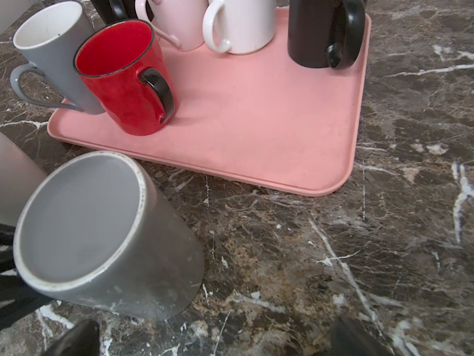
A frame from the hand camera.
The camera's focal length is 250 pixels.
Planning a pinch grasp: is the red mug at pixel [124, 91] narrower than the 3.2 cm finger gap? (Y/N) N
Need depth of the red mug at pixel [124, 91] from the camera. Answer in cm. 24.8 cm
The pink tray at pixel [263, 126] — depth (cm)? 27.7 cm
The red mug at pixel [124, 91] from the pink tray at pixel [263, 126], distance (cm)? 14.9 cm
